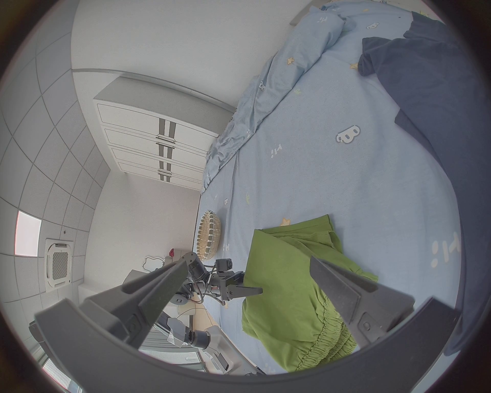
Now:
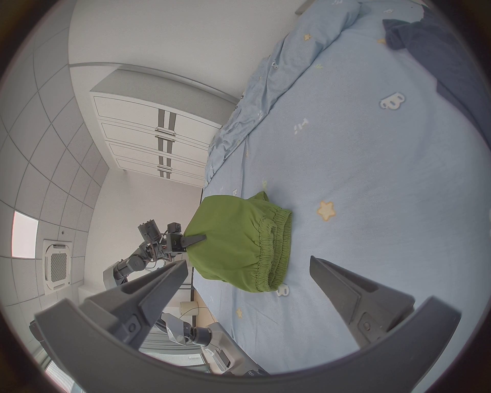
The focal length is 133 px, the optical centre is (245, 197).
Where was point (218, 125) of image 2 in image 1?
[215, 134]
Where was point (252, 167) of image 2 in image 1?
[240, 181]
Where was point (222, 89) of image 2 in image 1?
[220, 98]
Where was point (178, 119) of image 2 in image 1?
[177, 128]
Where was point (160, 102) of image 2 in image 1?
[160, 111]
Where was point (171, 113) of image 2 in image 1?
[171, 123]
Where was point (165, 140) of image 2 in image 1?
[165, 147]
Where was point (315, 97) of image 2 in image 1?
[289, 125]
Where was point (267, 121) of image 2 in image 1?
[254, 140]
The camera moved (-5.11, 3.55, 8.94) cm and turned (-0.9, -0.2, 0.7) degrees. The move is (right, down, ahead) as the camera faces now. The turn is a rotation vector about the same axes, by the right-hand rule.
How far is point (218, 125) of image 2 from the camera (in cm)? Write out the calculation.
In image 1: (215, 134)
Lens distortion: too large to triangulate
Estimated depth ≈ 122.0 cm
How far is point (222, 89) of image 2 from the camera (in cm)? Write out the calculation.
In image 1: (220, 98)
Lens distortion: too large to triangulate
Estimated depth ≈ 126.5 cm
